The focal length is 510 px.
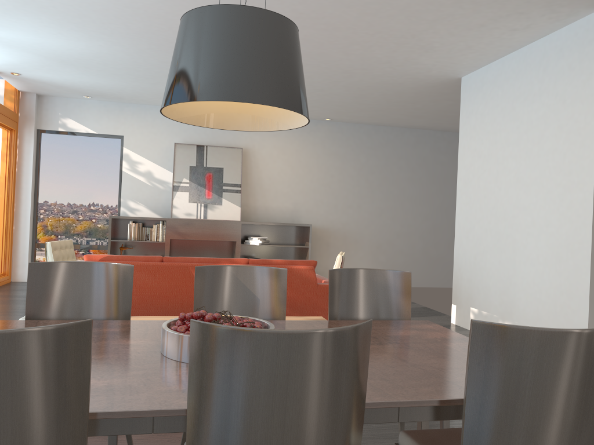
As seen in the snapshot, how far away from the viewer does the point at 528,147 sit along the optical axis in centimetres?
525

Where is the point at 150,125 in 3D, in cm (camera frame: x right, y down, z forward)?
(-259, -164, 911)

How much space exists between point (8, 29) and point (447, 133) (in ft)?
25.6

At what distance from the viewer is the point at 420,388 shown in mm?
1608

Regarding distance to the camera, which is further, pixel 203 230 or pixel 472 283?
pixel 203 230

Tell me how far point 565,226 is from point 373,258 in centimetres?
548

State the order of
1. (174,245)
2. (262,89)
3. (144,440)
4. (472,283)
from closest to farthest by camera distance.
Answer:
(262,89), (144,440), (472,283), (174,245)

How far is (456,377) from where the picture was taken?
174 cm

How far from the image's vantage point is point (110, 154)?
9032 millimetres

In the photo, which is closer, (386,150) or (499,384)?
(499,384)

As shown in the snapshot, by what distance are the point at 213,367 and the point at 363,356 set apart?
0.39 metres

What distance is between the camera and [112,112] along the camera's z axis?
8.96m

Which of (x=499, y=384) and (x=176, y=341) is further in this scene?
(x=176, y=341)

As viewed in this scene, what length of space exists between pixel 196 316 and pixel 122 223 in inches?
292

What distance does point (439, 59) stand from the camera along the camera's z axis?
19.4 ft

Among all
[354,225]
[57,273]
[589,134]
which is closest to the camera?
[57,273]

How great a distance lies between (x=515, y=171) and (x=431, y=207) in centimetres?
488

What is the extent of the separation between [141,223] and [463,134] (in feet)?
17.2

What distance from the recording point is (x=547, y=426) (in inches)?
54.3

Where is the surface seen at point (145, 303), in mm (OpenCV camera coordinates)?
(-1325, 746, 4492)

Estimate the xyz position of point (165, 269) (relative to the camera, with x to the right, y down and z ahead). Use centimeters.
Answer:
(-115, 45, 447)

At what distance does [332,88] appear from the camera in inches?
293

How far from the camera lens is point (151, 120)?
911 cm
